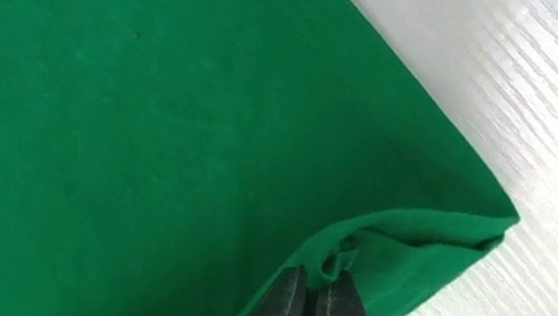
lens-to-spot at (317, 205) distance (centimetres): 22.0
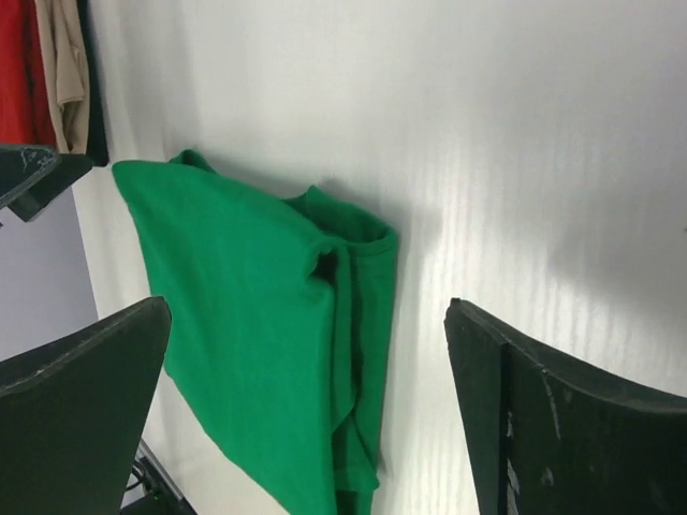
lens-to-spot at (16, 467) distance (centimetres): 7.5
